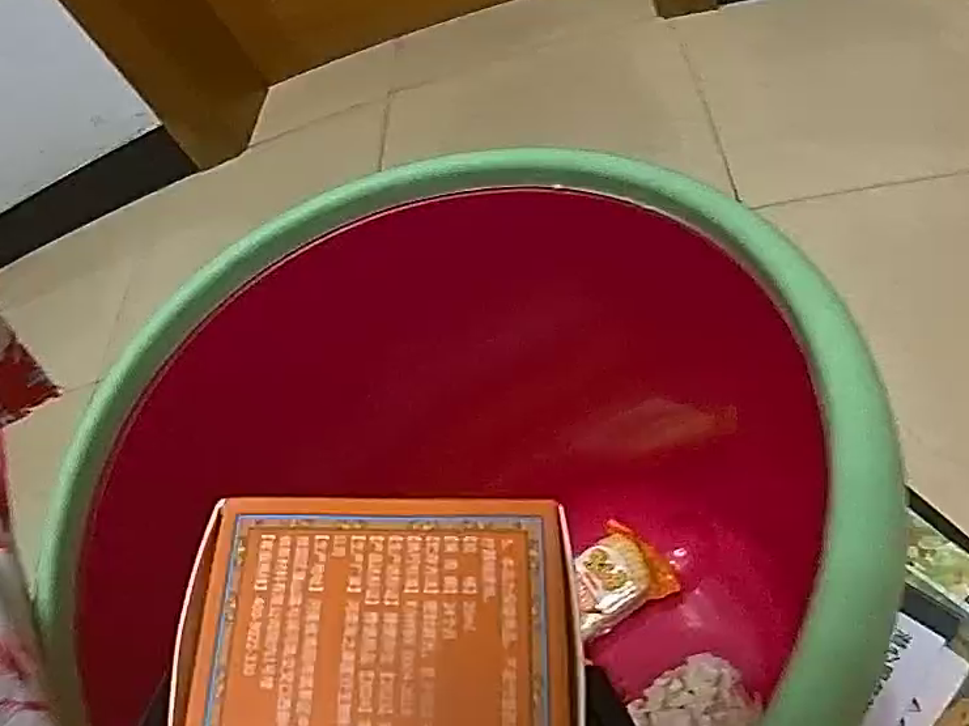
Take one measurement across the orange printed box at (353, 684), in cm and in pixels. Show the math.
True span ≈ 5.0 cm
Edges: (170, 684), (582, 686)
Span in the image = √((582 - 170)² + (686 - 684)²) = 412 px
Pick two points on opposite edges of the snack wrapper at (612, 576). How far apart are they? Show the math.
True span ≈ 4.1 cm
Edges: (593, 543), (633, 612)
Span in the image = √((633 - 593)² + (612 - 543)²) = 80 px
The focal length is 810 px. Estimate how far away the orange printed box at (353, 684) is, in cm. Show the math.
Distance from the camera = focal length · true span / span in the image = 810 · 5.0 / 412 = 9.8 cm
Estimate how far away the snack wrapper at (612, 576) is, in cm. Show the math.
Distance from the camera = focal length · true span / span in the image = 810 · 4.1 / 80 = 41.5 cm
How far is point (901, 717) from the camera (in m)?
0.307
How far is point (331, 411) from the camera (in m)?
0.315
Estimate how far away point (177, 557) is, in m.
0.288
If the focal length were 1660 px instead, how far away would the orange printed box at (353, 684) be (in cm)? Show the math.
Distance from the camera = focal length · true span / span in the image = 1660 · 5.0 / 412 = 20.1 cm
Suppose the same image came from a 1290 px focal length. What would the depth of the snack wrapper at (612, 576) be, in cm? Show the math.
Distance from the camera = focal length · true span / span in the image = 1290 · 4.1 / 80 = 66.1 cm
